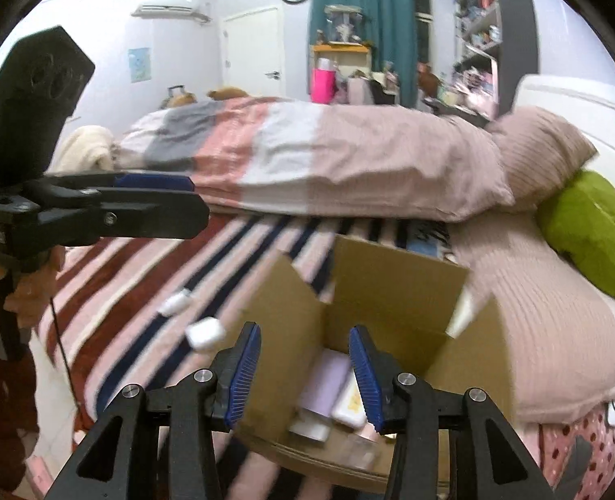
Not the pixel distance, the real one: how far is pixel (446, 282) from pixel (457, 107), in cm?
Answer:
142.4 cm.
Estimate the distance from the camera to pixel (106, 169). [cm]
Answer:
60.2 cm.
What's the z-distance of pixel (183, 174) from the camera, in cm?
Answer:
59.3 cm.
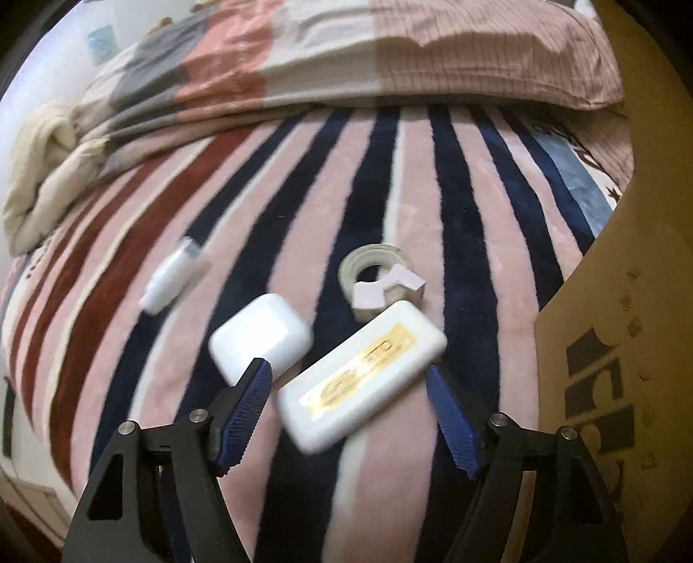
Not the pixel distance, the real one: how far is pixel (433, 428) from pixel (253, 490), in cm?
Answer:
9.4 cm.
Estimate the distance from the camera to pixel (253, 490). [cm]
Answer:
10.0 cm.
What's the z-distance of pixel (458, 389) from the camera, in cm?
Answer:
8.8 cm.
